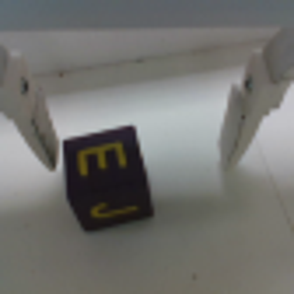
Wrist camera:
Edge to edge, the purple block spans 31 mm.
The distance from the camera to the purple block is 150 mm.
